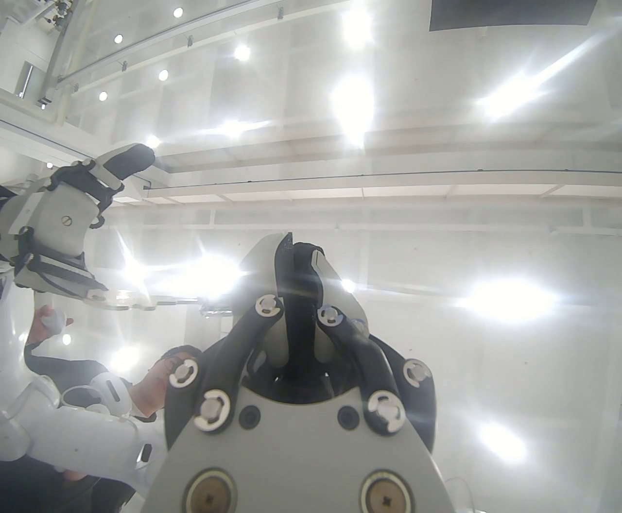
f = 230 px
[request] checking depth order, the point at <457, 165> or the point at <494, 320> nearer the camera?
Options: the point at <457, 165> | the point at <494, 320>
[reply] the point at <494, 320>
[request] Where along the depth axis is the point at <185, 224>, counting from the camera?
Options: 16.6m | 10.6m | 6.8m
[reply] 6.8m
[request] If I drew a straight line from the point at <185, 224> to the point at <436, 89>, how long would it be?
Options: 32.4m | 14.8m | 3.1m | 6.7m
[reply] 6.7m
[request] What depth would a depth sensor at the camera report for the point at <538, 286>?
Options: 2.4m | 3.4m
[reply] 3.4m
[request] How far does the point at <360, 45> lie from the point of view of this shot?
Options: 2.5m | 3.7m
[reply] 3.7m
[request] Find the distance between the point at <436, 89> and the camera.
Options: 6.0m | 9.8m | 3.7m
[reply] 3.7m
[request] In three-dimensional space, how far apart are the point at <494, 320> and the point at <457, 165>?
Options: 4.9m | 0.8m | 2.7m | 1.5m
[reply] 2.7m
